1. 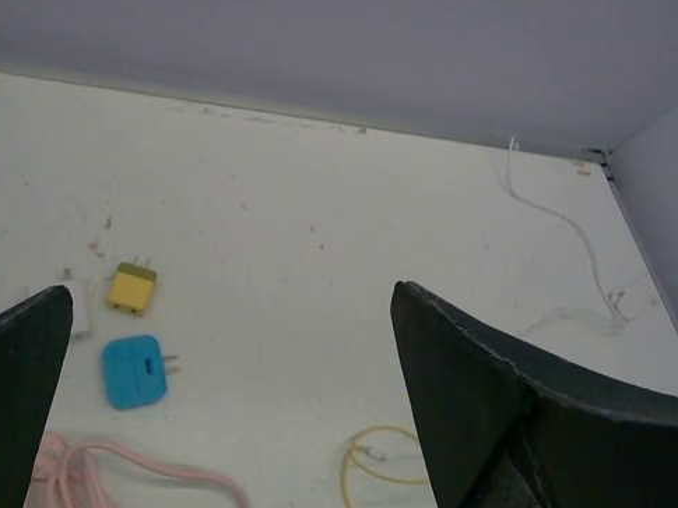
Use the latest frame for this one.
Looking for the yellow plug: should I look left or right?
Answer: left
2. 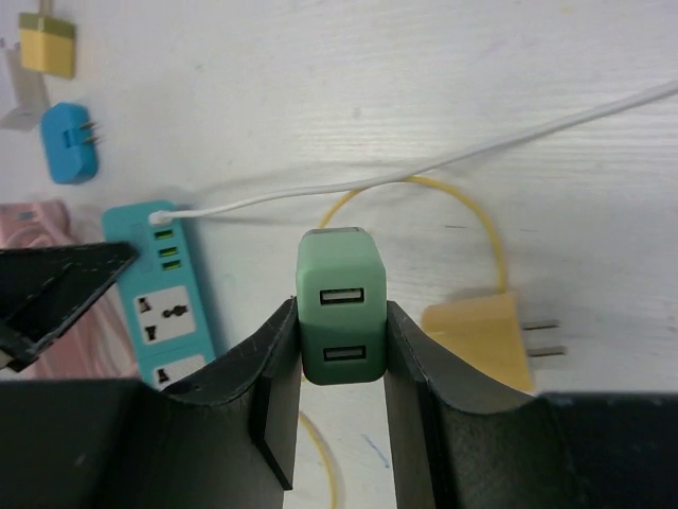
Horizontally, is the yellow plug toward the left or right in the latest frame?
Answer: right
